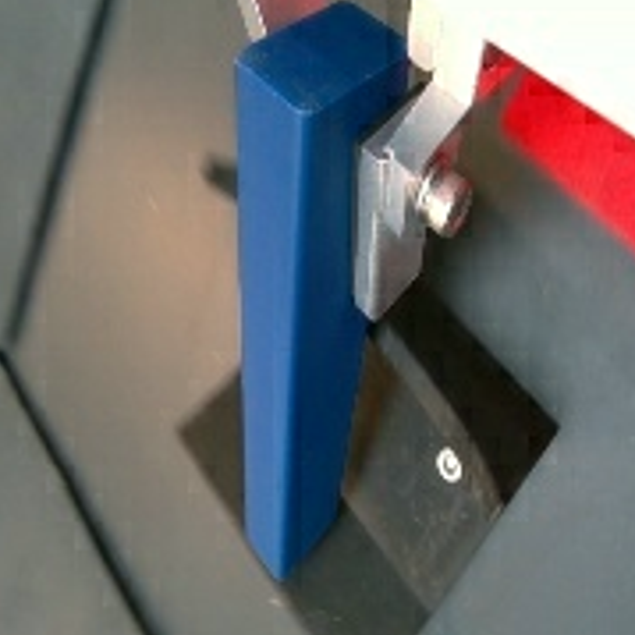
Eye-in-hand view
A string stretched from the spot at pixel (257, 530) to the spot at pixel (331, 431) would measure 5.0 centimetres.
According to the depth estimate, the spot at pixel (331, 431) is 17.9 centimetres from the camera.
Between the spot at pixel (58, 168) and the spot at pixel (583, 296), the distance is 30.8 centimetres.
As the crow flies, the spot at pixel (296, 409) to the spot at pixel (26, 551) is 26.9 centimetres.
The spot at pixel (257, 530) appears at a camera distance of 20.6 centimetres.
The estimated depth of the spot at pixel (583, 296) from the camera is 19.1 centimetres.
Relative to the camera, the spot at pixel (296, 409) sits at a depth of 15.7 centimetres.
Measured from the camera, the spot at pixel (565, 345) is 19.5 centimetres away.
